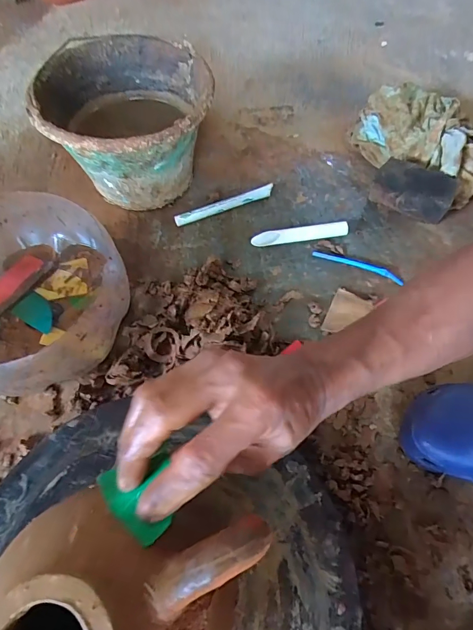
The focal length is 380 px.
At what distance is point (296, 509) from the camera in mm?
348

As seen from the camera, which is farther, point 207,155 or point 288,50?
point 288,50

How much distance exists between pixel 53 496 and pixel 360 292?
1.490 feet

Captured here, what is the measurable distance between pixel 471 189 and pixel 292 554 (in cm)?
58.9

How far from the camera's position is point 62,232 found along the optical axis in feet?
1.80

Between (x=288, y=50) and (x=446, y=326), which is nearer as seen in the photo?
(x=446, y=326)

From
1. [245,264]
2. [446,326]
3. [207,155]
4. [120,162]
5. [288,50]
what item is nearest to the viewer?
[446,326]

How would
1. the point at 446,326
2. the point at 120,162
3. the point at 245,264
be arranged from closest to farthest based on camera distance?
the point at 446,326 < the point at 120,162 < the point at 245,264

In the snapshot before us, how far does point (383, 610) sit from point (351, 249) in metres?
0.45

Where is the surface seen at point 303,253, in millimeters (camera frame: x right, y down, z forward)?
(104, -97, 595)

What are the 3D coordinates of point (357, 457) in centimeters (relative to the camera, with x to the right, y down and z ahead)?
(14.3, 16.7, 44.6)

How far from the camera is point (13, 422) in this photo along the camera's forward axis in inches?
18.77

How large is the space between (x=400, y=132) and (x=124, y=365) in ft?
1.91

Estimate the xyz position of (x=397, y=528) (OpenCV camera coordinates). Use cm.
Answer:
(17.7, 23.4, 41.6)

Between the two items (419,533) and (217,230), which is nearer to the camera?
(419,533)

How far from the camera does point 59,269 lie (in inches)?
21.49

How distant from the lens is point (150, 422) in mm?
213

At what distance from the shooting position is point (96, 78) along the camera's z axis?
0.62m

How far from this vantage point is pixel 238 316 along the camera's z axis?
1.652 feet

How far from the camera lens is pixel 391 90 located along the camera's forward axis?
0.67 m

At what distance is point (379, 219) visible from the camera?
0.62 m

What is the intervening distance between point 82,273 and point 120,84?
341 millimetres

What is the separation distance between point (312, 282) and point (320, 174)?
23.2 cm
